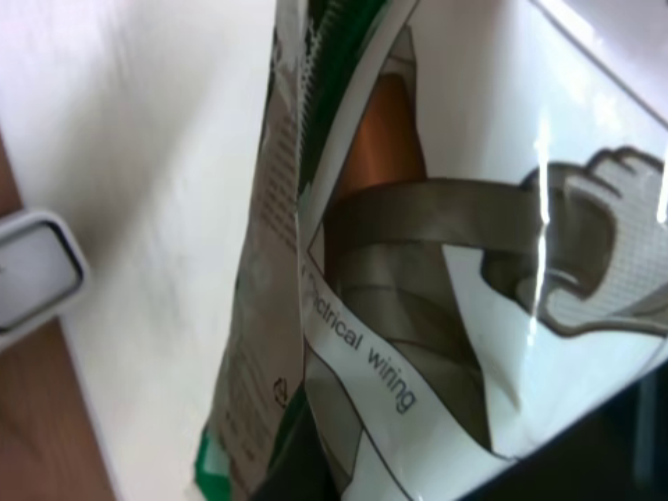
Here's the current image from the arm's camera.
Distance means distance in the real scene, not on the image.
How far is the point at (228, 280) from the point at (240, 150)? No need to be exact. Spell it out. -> twelve centimetres
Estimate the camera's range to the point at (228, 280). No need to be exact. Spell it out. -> forty-three centimetres
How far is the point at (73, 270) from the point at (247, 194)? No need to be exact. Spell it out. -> seventeen centimetres
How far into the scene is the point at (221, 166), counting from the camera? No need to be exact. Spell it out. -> forty centimetres
